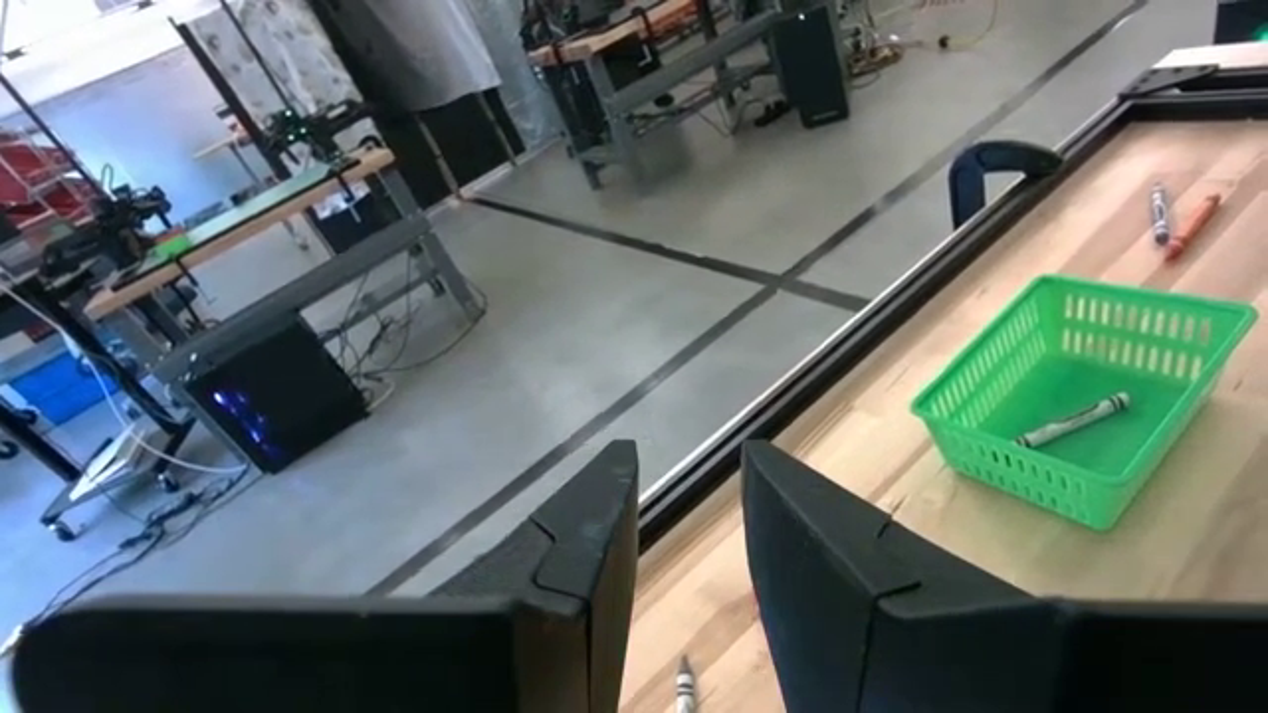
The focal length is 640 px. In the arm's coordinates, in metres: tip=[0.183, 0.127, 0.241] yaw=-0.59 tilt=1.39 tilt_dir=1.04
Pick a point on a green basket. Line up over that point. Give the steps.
Green basket: at (1090, 339)
Going straight down, the gripper lands: below the image
Gap right in the image ≈ 0.220 m
Gap up in the image ≈ 0.276 m
Image right, in the arm's axes = (cos(yaw), sin(yaw)) = (cos(-0.59), sin(-0.59)) = (0.831, -0.556)
Image up, in the arm's axes = (-sin(yaw), cos(yaw)) = (0.556, 0.831)
Move = gap right × image right + gap up × image up = 0.220 × (0.831, -0.556) + 0.276 × (0.556, 0.831) = (0.336, 0.107) m
New position = tip + move = (0.183, 0.127) + (0.336, 0.107) = (0.519, 0.234) m
Length of the move = √(0.336² + 0.107²) = 0.353 m
Lined up before moving (within 0.02 m)? 0.353 ≥ 0.02, so no
